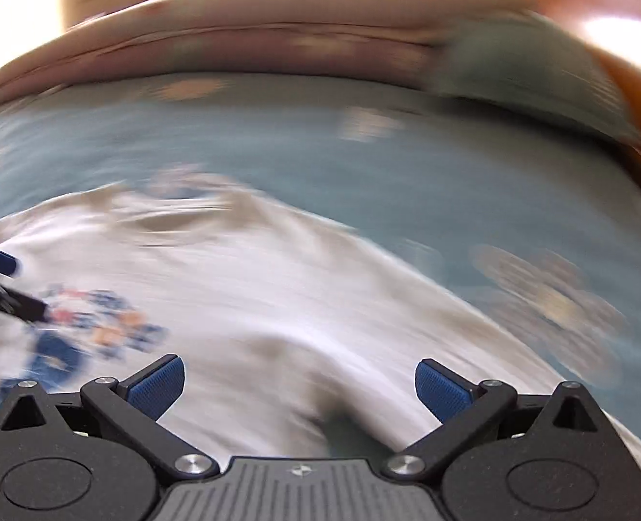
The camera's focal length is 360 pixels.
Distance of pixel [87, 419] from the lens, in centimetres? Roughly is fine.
Roughly 7 cm.
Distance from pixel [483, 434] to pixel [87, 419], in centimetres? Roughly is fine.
Just about 9 cm.
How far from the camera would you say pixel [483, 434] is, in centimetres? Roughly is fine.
Approximately 7 cm.
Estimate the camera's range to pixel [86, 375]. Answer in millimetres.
Somewhere near 181 mm.
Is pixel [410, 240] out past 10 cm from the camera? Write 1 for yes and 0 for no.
1
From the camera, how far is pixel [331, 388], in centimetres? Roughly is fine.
Maybe 19 cm.
